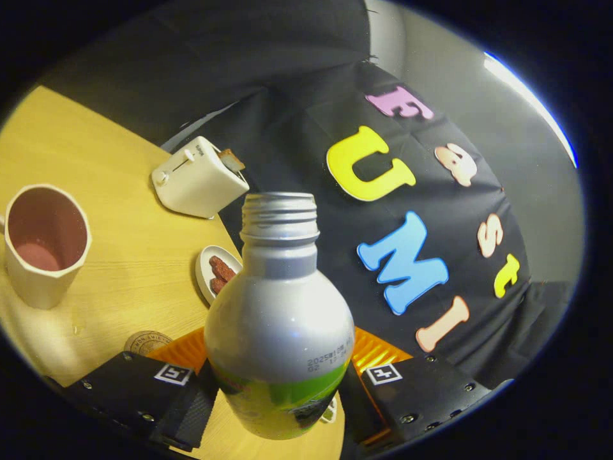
extra depth of the spot at pixel (184, 135) over the white toaster seen at (198, 177)	40 centimeters
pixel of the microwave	not visible
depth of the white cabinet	not in view
the spot at pixel (283, 131)/the silver bottle farther from lens	the spot at pixel (283, 131)
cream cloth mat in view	no
